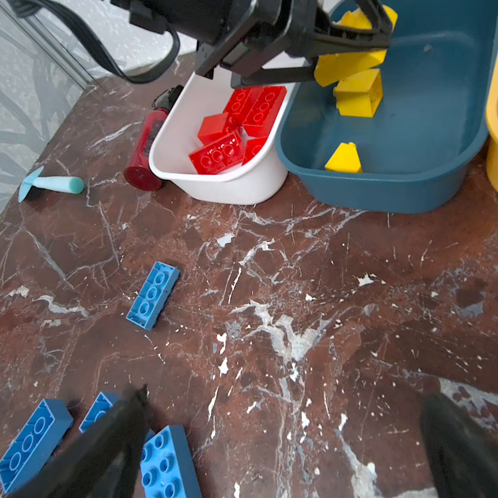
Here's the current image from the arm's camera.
Find the small yellow plastic brick @ 343,161 in the image. Is the red lego @ 221,154 to the right or left of it?
a. left
b. right

a.

In camera terms, the target is the small yellow plastic brick @ 343,161: what left/right, up/down and forward/back move should the yellow lego @ 358,93 make to get there?
a. right: 0.023 meters, down: 0.073 meters, back: 0.034 meters
b. left: 0.023 meters, down: 0.073 meters, back: 0.034 meters
c. right: 0.023 meters, up: 0.073 meters, back: 0.034 meters
d. left: 0.023 meters, up: 0.073 meters, back: 0.034 meters

b.

